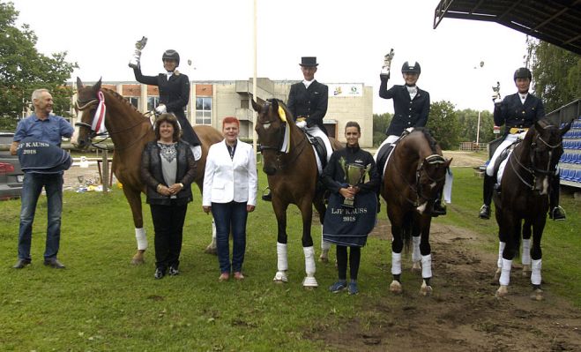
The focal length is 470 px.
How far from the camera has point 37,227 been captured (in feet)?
31.6

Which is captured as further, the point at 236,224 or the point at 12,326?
the point at 236,224

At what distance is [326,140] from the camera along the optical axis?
731 cm

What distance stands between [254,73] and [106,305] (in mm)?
19154

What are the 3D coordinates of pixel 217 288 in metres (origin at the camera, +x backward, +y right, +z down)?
(-6.24, -0.97, 1.49)

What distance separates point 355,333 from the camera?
4.93m

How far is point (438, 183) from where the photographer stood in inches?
216

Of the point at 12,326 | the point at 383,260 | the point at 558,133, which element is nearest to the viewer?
the point at 12,326

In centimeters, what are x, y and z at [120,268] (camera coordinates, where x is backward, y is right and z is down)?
(-702, -255, 139)

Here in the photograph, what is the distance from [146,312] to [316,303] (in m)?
1.99

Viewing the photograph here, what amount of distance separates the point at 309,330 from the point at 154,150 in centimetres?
328

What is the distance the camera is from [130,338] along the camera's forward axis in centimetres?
454

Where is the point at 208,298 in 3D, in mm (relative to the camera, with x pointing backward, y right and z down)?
(-5789, -1013, 1515)

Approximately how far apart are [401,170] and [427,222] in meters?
0.76

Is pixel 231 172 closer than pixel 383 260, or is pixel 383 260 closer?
pixel 231 172

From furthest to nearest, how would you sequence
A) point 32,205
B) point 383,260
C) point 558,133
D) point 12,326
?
point 383,260, point 32,205, point 558,133, point 12,326

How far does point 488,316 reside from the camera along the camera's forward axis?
557cm

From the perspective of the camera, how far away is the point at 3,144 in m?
12.6

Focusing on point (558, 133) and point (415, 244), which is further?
point (415, 244)

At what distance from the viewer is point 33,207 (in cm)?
670

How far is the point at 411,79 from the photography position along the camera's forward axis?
7164mm

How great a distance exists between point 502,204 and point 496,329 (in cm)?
204

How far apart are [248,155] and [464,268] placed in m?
4.17
